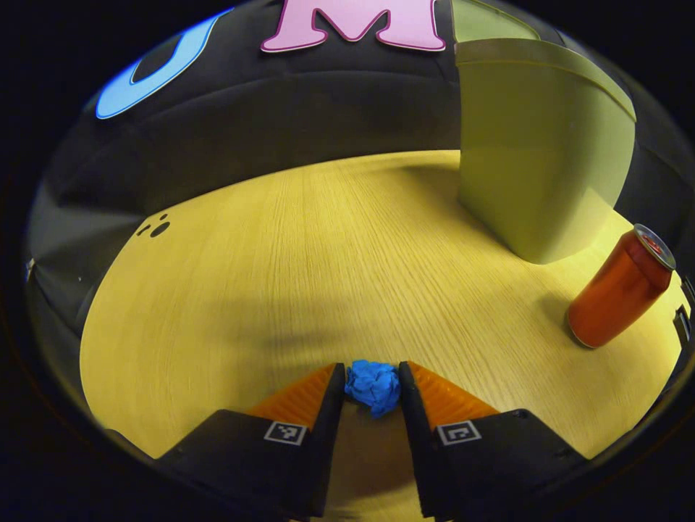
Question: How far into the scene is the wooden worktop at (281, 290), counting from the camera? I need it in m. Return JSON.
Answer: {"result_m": 0.207}

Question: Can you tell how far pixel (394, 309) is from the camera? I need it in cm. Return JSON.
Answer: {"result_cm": 18.0}

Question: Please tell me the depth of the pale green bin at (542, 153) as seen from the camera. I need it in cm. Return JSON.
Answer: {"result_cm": 13.1}

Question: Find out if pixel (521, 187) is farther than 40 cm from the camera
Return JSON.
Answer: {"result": false}

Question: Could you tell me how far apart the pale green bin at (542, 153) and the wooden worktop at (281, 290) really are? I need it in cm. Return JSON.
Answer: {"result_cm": 28.8}

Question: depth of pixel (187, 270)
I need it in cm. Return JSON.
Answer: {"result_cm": 24.7}

